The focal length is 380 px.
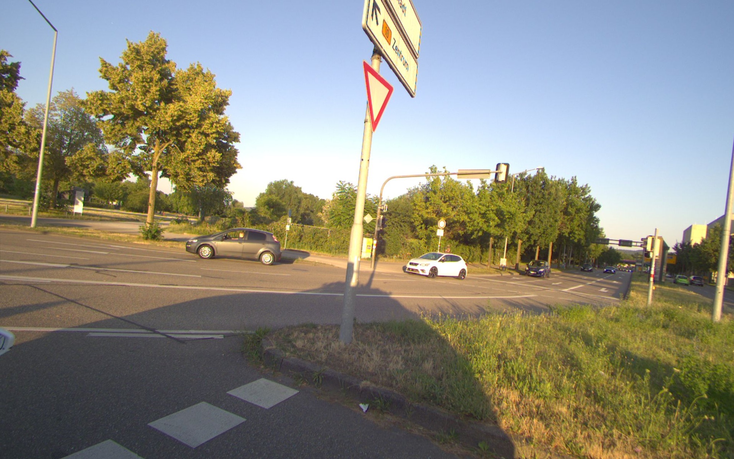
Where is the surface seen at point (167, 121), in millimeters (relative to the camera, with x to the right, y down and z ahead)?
(-9320, -5272, 17476)

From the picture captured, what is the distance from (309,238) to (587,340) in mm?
25519

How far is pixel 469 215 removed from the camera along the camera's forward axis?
112 feet

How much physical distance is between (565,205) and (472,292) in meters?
41.2

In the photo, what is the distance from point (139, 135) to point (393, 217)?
1919cm

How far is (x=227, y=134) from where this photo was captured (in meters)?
22.3

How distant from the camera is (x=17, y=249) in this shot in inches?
450

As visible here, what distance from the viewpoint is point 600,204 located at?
5459 centimetres

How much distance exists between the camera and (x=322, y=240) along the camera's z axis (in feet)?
100.0

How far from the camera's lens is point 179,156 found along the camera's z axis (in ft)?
65.7

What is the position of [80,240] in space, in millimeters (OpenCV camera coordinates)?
(-13438, 17, 17616)

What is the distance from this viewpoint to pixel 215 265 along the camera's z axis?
14.1 metres

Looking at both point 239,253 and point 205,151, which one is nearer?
point 239,253

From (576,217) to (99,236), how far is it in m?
54.6

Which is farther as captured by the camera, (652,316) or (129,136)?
(129,136)

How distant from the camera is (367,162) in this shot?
190 inches

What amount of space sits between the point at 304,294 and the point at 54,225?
2107cm

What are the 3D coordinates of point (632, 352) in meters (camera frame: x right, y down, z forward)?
(4.15, 1.70, 5.92)

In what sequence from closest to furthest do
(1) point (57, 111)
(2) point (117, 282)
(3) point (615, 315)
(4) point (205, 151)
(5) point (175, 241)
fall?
(2) point (117, 282)
(3) point (615, 315)
(4) point (205, 151)
(5) point (175, 241)
(1) point (57, 111)

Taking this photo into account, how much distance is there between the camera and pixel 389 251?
108 feet

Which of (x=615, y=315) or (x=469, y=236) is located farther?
(x=469, y=236)

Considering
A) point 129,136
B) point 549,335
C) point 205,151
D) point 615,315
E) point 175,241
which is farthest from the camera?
point 175,241

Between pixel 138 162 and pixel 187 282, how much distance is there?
14.5 metres
